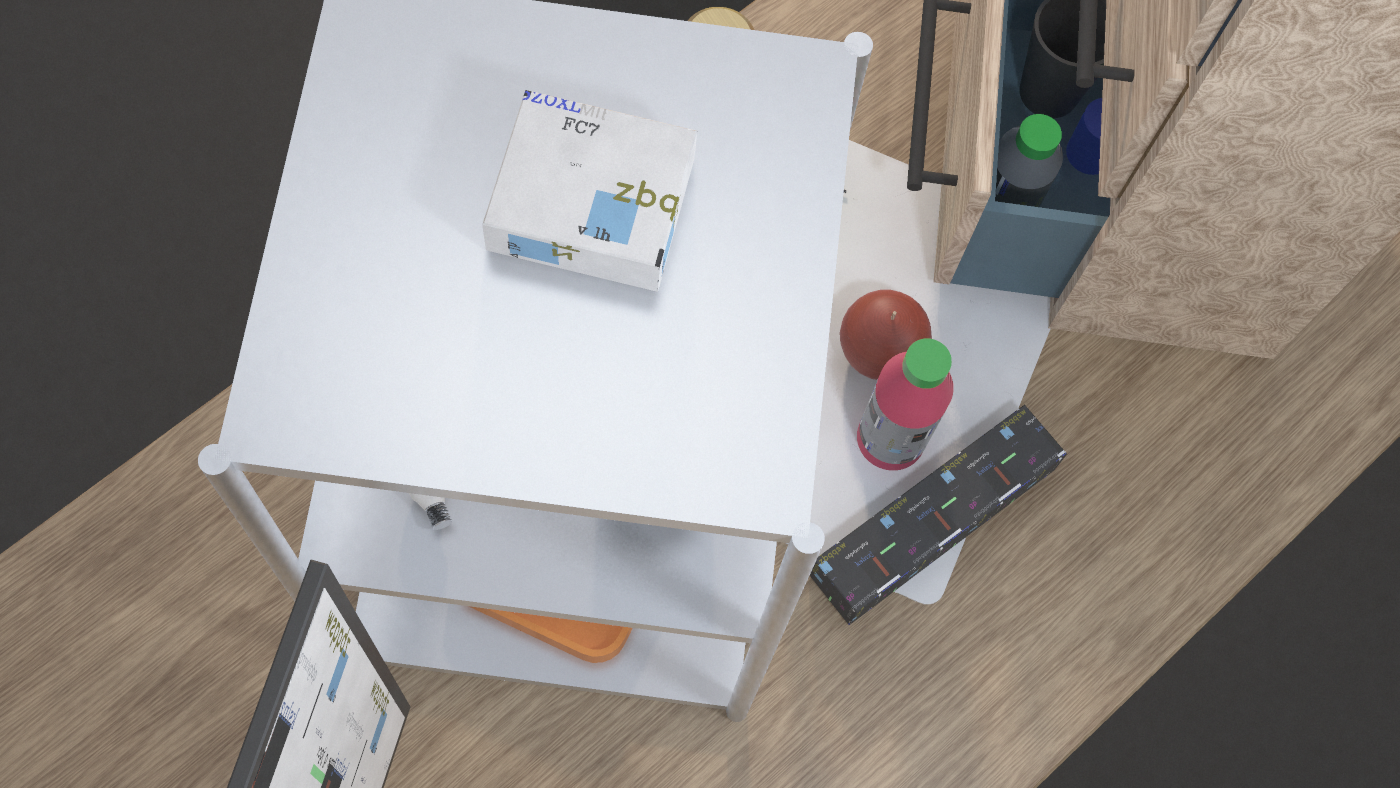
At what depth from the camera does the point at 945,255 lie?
1.218 meters

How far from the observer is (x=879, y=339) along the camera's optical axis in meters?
1.195

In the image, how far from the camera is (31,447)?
2176 millimetres

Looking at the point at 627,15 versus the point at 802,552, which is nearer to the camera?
the point at 802,552

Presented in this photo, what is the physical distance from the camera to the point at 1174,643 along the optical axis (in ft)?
3.899

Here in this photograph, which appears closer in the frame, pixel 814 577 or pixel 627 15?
pixel 627 15

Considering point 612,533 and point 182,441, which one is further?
point 182,441

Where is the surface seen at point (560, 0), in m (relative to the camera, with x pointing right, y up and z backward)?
(-0.203, 0.574, -2.459)

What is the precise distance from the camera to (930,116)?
1.330 m

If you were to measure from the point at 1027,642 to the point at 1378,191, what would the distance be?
383 mm

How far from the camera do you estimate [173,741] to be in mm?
1127

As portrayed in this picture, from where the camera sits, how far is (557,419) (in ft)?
2.514

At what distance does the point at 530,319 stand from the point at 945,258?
512mm

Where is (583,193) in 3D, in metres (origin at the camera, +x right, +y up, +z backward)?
(-0.054, 0.092, -0.776)

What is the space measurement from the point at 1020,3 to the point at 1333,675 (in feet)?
3.994

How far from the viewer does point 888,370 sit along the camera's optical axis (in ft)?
3.687

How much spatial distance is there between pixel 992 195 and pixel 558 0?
56.43 inches
